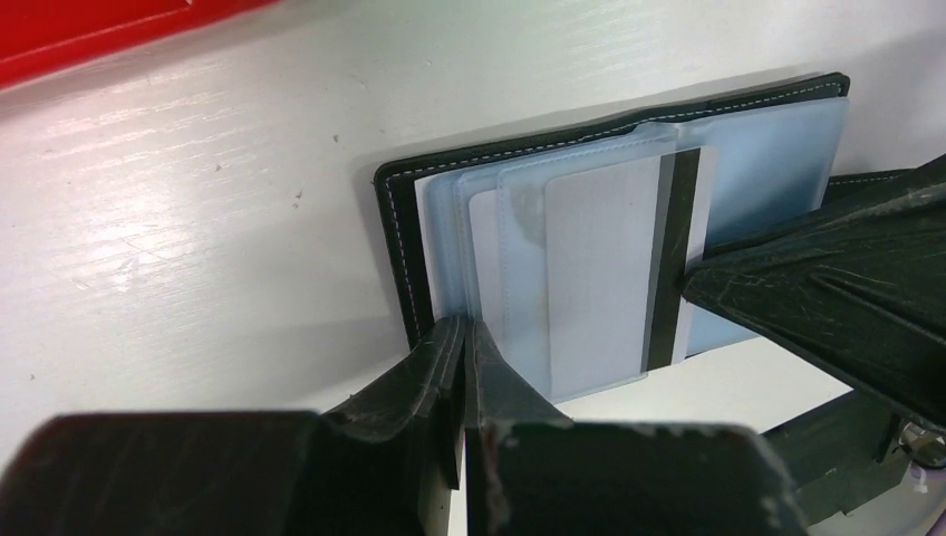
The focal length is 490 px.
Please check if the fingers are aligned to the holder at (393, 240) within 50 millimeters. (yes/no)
Yes
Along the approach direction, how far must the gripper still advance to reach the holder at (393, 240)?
1.0 centimeters
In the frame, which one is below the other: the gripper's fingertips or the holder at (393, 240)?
The gripper's fingertips
